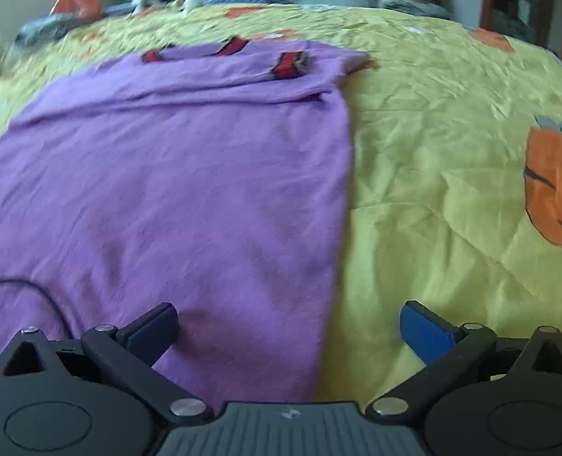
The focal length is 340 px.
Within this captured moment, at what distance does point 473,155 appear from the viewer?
22.1cm

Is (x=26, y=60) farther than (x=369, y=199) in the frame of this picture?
Yes

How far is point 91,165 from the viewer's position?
25.7cm

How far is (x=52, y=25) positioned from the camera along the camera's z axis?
3.424 feet

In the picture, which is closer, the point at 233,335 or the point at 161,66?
the point at 233,335

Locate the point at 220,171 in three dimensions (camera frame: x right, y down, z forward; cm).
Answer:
(-4.1, -3.8, 23.0)

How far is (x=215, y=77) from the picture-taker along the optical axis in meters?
0.357

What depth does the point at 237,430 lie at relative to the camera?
0.166 ft

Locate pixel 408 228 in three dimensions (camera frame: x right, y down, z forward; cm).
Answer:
(6.9, 0.1, 17.8)

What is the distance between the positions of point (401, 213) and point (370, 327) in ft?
0.250

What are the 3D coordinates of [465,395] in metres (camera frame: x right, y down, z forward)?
(0.035, 0.033, 0.054)

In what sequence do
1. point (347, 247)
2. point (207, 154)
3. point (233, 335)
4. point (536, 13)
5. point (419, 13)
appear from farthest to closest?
point (536, 13) > point (419, 13) > point (207, 154) > point (347, 247) > point (233, 335)

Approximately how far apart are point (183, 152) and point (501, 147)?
0.251m

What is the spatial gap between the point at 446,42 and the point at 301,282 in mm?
530

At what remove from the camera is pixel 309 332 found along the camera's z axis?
0.459ft

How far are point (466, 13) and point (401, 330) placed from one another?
2.508m

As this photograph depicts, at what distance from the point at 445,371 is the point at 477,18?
2.574 metres

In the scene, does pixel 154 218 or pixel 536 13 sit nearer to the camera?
pixel 154 218

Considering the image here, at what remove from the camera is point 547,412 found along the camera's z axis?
0.043m

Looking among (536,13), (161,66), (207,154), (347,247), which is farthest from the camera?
(536,13)

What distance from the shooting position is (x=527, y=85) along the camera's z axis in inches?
13.22

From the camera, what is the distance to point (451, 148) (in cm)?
23.0

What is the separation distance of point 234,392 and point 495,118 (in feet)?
1.019
